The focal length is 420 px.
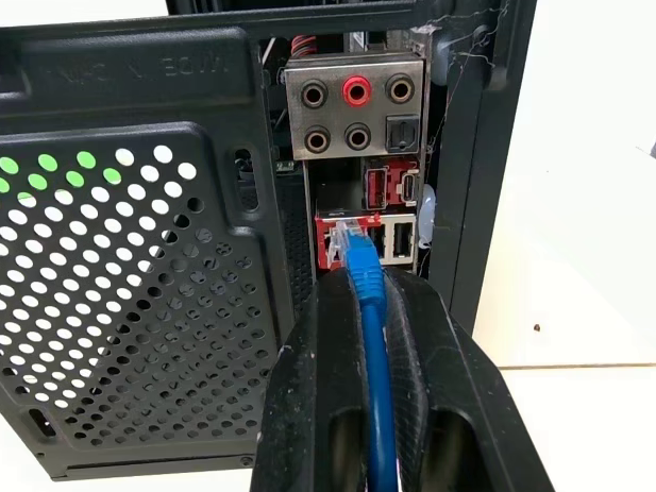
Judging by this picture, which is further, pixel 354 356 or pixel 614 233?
pixel 614 233

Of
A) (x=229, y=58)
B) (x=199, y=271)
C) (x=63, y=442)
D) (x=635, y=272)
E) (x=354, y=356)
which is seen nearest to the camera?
(x=354, y=356)

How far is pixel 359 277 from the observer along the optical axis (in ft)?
0.296

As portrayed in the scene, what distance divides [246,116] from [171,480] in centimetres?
17.5

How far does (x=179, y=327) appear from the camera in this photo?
147 millimetres

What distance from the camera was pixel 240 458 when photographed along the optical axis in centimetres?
19.2

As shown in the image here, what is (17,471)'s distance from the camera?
198 mm

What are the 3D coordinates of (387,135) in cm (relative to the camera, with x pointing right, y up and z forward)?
(1.6, 3.0, 11.4)

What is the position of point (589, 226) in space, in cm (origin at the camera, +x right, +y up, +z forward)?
(20.9, 1.5, 33.4)

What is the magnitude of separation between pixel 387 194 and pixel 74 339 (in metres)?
0.120

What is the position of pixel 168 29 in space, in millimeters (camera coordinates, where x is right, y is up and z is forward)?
(-37, 51, 97)

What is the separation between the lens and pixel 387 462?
0.065m

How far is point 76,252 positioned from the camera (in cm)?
12.7

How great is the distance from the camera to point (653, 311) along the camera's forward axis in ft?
0.866

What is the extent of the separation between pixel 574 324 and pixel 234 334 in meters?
0.212

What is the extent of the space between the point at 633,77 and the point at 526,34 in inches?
17.56

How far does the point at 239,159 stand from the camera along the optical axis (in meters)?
0.116

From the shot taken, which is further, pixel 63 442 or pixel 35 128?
pixel 63 442

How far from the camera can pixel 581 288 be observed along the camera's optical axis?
0.279 m

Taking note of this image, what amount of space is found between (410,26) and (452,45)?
1.1 cm

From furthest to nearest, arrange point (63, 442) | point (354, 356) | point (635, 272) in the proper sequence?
point (635, 272), point (63, 442), point (354, 356)

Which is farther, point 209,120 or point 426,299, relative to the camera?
point 209,120

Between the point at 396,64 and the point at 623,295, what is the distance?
0.256m
